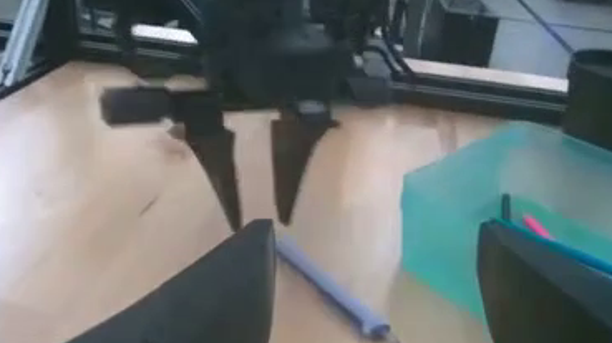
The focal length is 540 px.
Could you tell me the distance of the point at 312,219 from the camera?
1.426 feet

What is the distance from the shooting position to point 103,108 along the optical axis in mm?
304

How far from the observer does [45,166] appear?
1.557 feet

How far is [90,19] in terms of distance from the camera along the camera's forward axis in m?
0.71

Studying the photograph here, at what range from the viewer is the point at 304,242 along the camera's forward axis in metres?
0.41

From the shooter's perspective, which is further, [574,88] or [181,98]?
[574,88]

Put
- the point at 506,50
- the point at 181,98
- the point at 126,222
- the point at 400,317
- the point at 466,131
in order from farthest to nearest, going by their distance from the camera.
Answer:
the point at 506,50
the point at 466,131
the point at 126,222
the point at 400,317
the point at 181,98

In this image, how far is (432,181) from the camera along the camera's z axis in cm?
38.7

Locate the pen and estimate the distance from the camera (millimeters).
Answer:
(332, 287), 353 millimeters

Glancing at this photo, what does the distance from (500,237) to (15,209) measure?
0.41 metres

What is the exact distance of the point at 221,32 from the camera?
318mm

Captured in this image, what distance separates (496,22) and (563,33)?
150.3 centimetres

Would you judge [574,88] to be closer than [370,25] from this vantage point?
Yes

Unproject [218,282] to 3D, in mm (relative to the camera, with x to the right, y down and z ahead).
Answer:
(-13, 16, 79)

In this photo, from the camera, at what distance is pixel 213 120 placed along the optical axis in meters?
0.33

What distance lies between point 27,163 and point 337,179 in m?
0.27

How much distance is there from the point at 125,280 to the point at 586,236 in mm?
356

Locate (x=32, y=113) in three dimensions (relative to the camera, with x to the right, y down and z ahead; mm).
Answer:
(-283, -60, 566)
